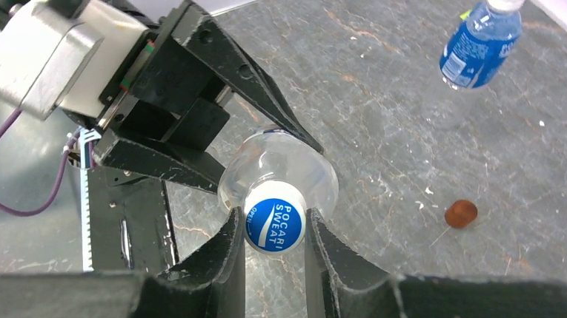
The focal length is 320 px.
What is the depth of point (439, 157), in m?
0.452
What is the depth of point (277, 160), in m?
0.175
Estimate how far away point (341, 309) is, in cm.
5.2
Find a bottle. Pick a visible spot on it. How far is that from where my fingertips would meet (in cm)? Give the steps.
Where the fingertips would meet: at (278, 214), depth ≈ 15.0 cm
Bottle: at (478, 48), depth ≈ 33.6 cm
Ahead = object depth - fingertip depth = 33.6 - 15.0 = 18.6 cm
Right of the fingertips ≈ 21.0 cm
Down from the fingertips ≈ -15.5 cm
Total distance = √(ahead² + right² + down²) = √(18.6² + 21.0² + (-15.5)²) = 32.1 cm
